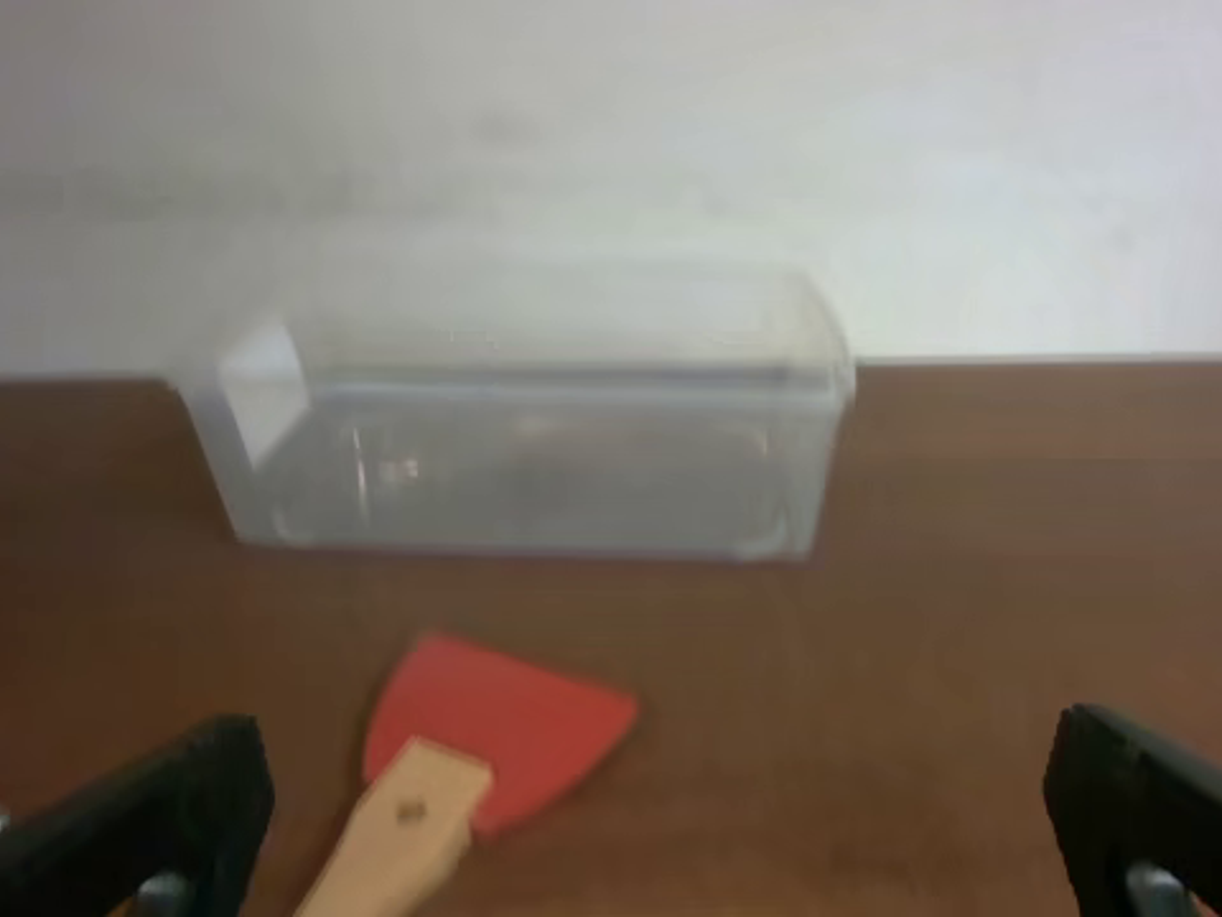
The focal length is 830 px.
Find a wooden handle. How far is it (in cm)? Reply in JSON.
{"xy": [403, 841], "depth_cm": 25.9}
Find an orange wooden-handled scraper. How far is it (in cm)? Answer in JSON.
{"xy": [495, 729], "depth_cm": 30.2}
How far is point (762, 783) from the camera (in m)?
0.299
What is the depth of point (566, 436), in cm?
37.3
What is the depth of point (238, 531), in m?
0.418
